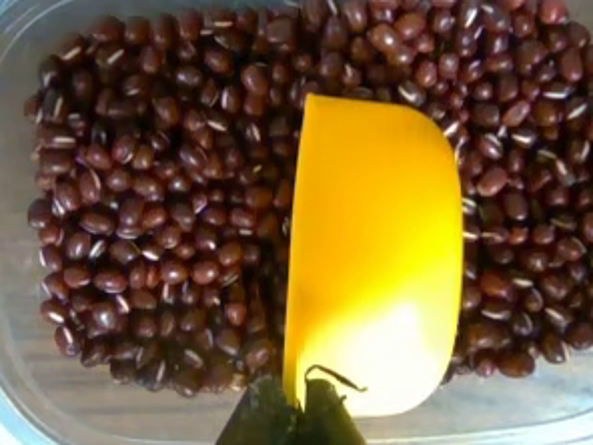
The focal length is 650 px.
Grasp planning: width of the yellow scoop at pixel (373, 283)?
Around 1.2 in.
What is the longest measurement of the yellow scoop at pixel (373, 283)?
Around 2.3 in.
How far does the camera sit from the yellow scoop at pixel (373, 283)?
Around 4.2 in.
